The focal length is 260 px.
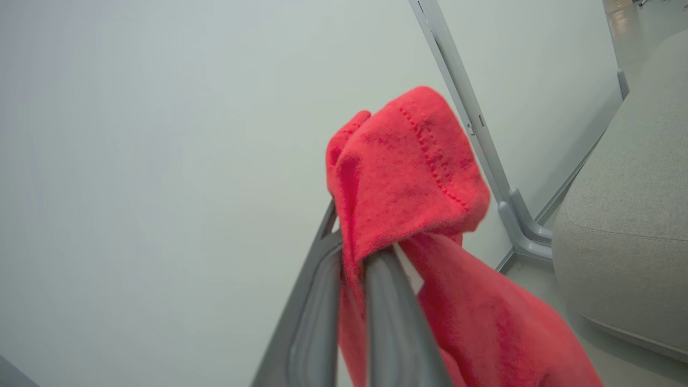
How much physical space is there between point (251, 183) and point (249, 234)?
9.1 centimetres

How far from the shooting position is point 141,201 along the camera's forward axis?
0.379 meters

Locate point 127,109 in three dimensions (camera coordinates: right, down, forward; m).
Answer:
(-0.315, -0.105, 0.360)

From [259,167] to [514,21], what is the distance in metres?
0.864

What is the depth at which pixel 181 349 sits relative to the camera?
426 millimetres

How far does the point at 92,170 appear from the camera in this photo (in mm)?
347

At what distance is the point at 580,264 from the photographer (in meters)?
0.471

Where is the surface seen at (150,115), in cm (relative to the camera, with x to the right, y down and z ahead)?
(-29.0, -9.9, 37.4)

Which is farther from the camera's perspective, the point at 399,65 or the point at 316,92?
the point at 399,65

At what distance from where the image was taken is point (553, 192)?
0.911 metres

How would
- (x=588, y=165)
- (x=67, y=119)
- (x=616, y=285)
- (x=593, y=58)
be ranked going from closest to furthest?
(x=67, y=119) → (x=616, y=285) → (x=588, y=165) → (x=593, y=58)

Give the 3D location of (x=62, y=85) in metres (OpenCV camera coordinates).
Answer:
(-0.382, -0.130, 0.323)

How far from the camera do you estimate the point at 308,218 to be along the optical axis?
1.687 ft

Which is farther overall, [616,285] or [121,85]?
[616,285]

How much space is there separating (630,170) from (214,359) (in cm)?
84.3

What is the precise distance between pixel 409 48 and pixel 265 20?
0.322 m

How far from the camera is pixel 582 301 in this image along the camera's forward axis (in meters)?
0.502

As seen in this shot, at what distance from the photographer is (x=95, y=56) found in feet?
1.105

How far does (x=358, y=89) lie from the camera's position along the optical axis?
0.538 m

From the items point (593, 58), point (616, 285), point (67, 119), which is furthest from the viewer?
point (593, 58)

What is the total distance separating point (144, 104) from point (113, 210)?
0.533ft

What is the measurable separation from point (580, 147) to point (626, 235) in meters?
0.757

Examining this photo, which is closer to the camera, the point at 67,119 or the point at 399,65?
the point at 67,119
